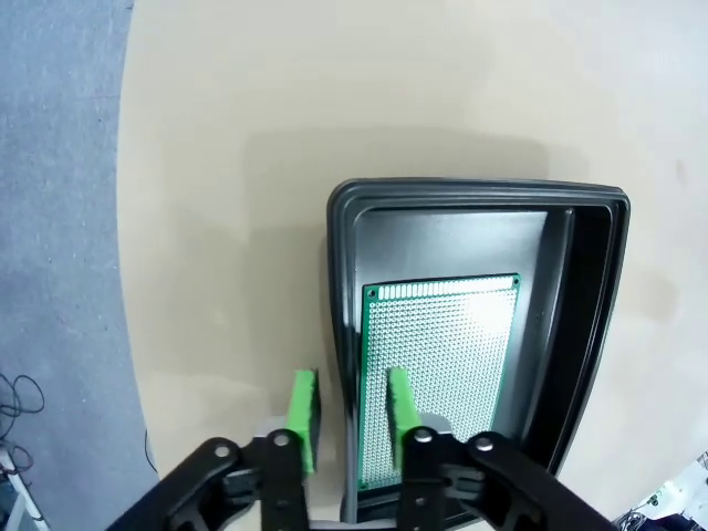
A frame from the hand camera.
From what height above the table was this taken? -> About 150 millimeters.
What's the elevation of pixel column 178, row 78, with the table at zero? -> About 0 millimeters.
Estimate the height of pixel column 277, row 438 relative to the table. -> About 64 millimeters.
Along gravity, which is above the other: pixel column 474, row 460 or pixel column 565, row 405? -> Pixel column 474, row 460.
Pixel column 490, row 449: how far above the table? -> About 85 millimeters.
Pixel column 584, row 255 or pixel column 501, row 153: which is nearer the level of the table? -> Pixel column 501, row 153.
